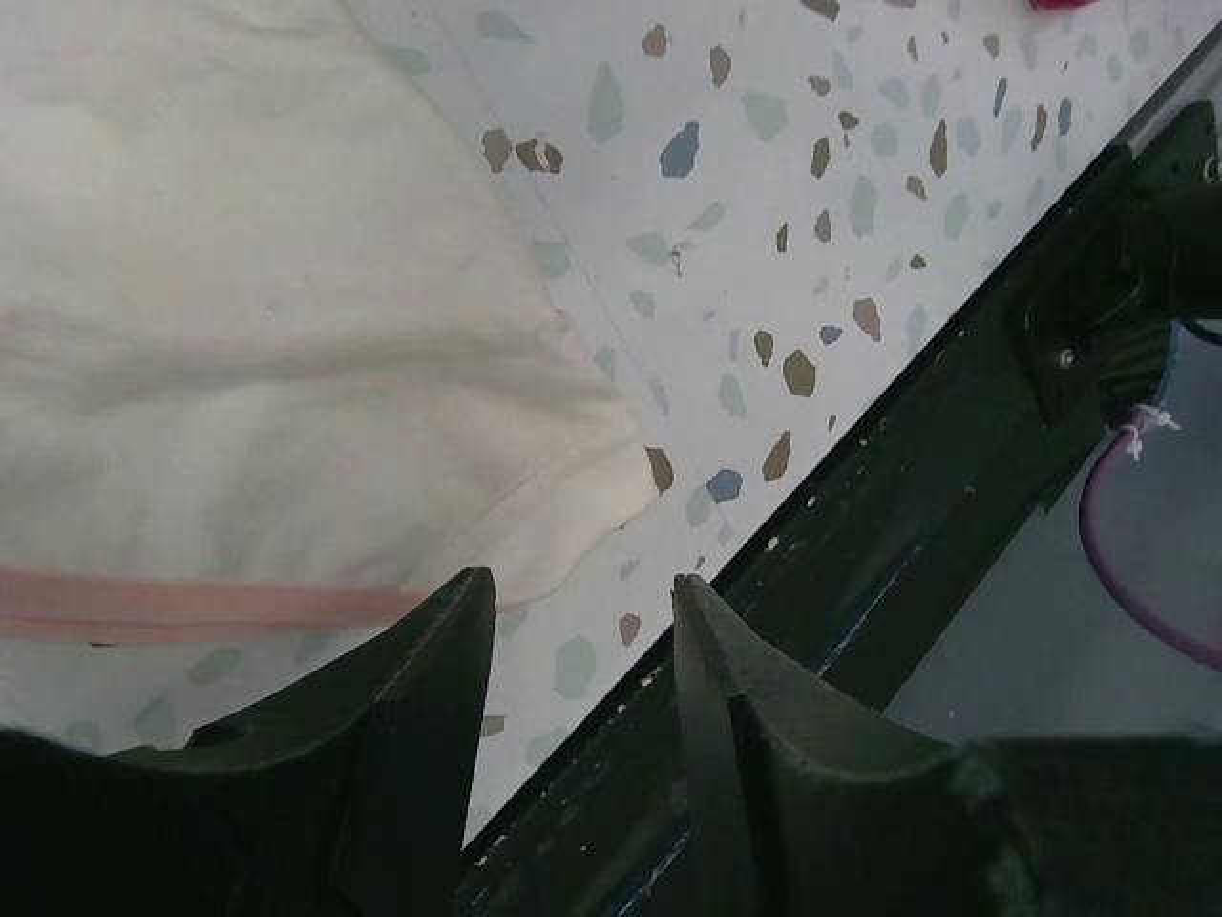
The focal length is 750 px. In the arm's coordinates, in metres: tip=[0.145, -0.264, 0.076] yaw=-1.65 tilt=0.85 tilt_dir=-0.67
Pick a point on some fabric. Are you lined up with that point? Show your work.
Fabric: pixel (298, 392)
Spot straight below the gripper: (460, 521)
Gap right in the image ≈ -0.040 m
Gap up in the image ≈ 0.037 m
Image right, in the arm's axes = (cos(yaw), sin(yaw)) = (cos(-1.65), sin(-1.65)) = (-0.079, -0.997)
Image up, in the arm's axes = (-sin(yaw), cos(yaw)) = (0.997, -0.079)
Move = gap right × image right + gap up × image up = -0.040 × (-0.079, -0.997) + 0.037 × (0.997, -0.079) = (0.040, 0.037) m
Goal = tip + move = (0.145, -0.264) + (0.040, 0.037) = (0.185, -0.227) m
Distance to move = √(0.040² + 0.037²) = 0.054 m
Lined up (within 0.02 m)? 0.054 ≥ 0.02, so no
